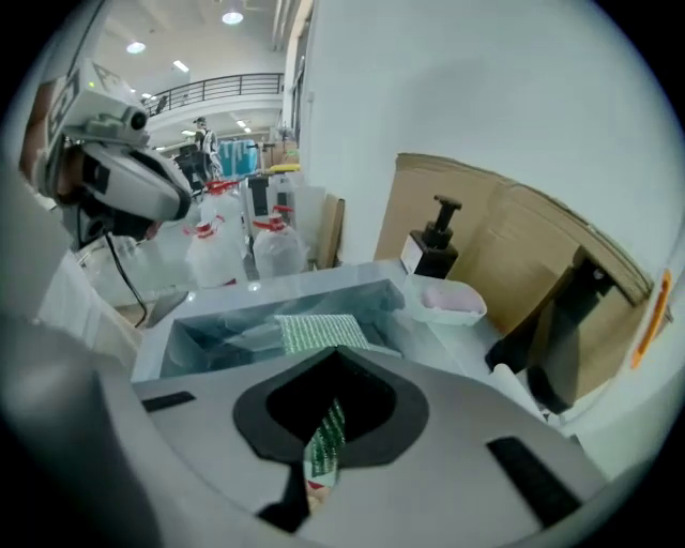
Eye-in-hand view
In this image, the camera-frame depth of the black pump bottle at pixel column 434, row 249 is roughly 22.5 cm.
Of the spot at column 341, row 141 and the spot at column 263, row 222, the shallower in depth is the spot at column 341, row 141.
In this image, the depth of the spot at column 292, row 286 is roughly 23.1 cm.
